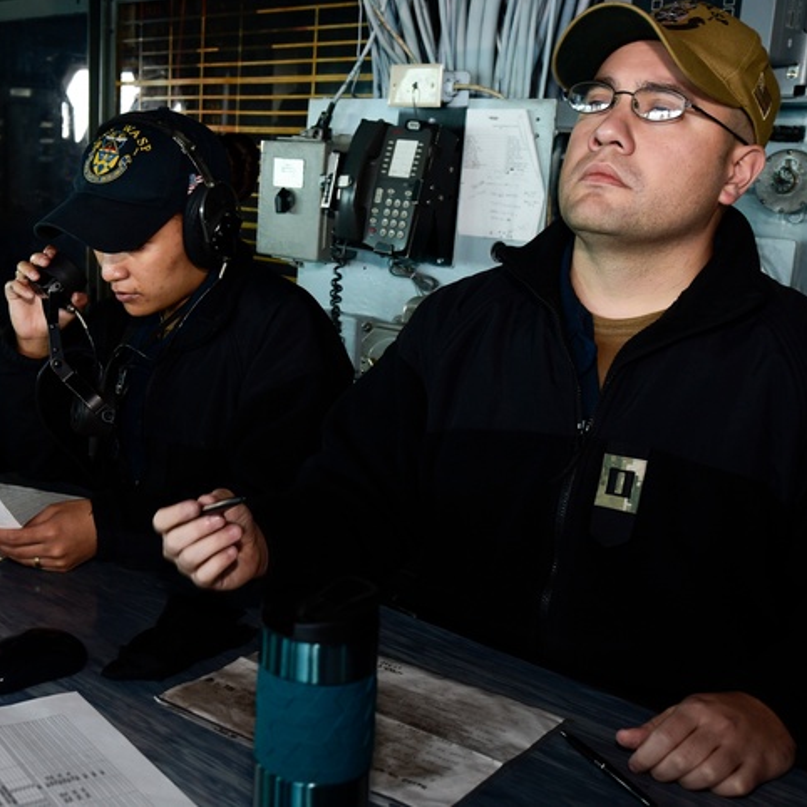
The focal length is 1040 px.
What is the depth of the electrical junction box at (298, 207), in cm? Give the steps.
Opposite edges: (295, 136), (291, 261)
Real size ≈ 37.2 cm
Size in pixels = √((295 − 291)² + (261 − 136)²) = 125 px
Depth = focal length × real size ÷ size in pixels = 1040 × 37.2 ÷ 125 = 309.5 cm
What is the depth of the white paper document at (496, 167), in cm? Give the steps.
Opposite edges: (510, 107), (499, 240)
Real size ≈ 35.1 cm
Size in pixels = √((510 − 499)² + (240 − 107)²) = 133 px
Depth = focal length × real size ÷ size in pixels = 1040 × 35.1 ÷ 133 = 274.5 cm
